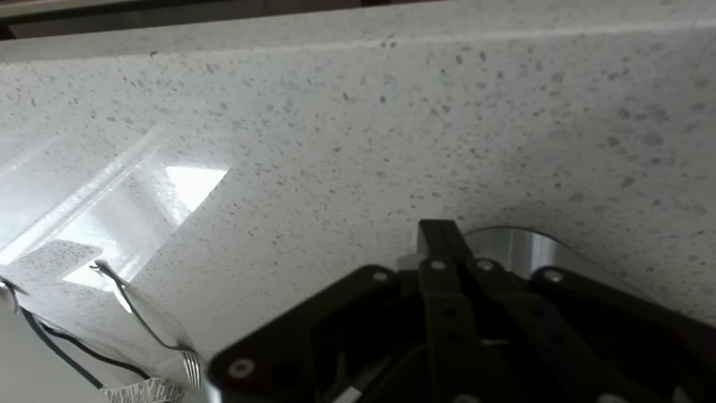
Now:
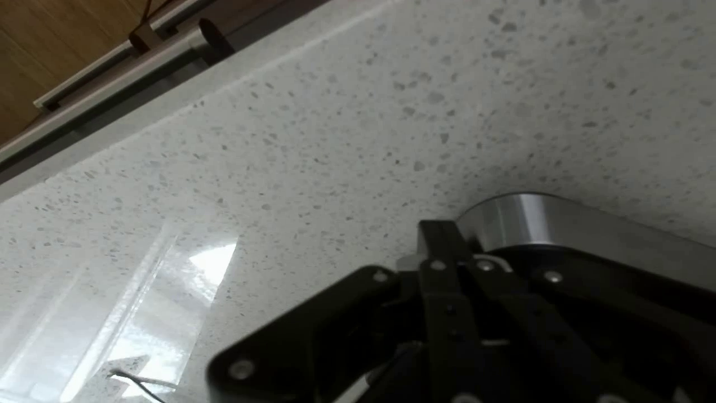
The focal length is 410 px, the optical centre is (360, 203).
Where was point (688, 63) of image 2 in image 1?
out of view
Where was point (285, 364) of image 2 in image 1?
on the gripper
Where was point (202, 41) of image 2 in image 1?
out of view
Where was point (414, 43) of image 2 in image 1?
[677, 77]
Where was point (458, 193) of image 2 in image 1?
[595, 238]
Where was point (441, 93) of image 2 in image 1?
[662, 138]
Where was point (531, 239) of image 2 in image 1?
hidden
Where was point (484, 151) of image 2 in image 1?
[657, 210]
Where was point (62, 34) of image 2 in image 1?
out of view
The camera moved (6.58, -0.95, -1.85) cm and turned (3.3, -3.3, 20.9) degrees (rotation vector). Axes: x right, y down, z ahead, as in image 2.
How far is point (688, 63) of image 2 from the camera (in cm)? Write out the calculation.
In image 1: out of view, so can't triangulate
Depth ≈ 13.4 cm
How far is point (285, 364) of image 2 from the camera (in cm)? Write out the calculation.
In image 1: it moves with the camera, so can't triangulate
Depth ≈ 8.7 cm
